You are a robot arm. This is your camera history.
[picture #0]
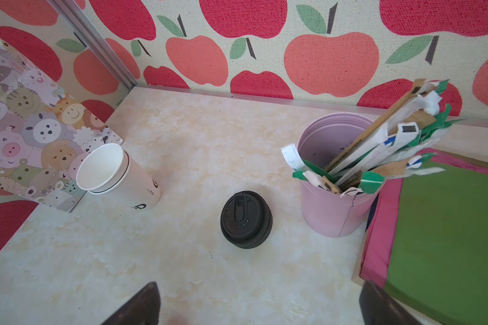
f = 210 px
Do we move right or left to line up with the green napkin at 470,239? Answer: Right
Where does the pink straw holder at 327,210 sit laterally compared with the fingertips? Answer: Right 8.5 centimeters
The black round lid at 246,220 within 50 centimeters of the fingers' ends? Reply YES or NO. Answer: YES
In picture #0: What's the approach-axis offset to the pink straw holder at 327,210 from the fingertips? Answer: Approximately 14.9 centimeters
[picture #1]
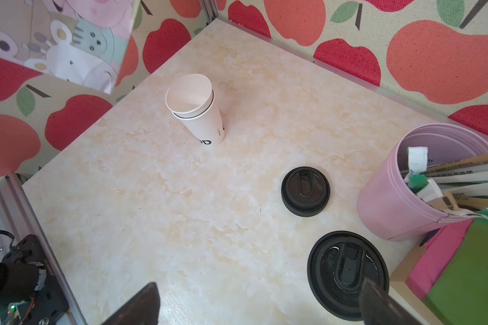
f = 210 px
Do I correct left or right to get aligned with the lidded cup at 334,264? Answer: Right
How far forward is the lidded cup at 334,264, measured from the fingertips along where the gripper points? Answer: Approximately 10.8 centimeters
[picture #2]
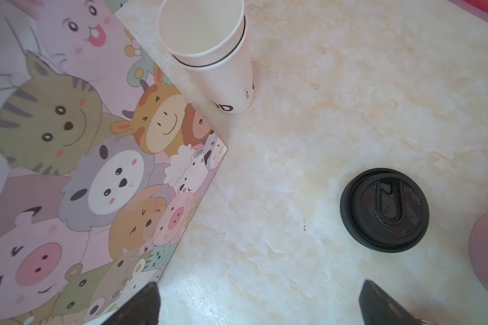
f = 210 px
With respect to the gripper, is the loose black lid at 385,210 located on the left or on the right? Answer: Right
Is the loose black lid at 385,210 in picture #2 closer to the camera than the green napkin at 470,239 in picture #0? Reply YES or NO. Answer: YES
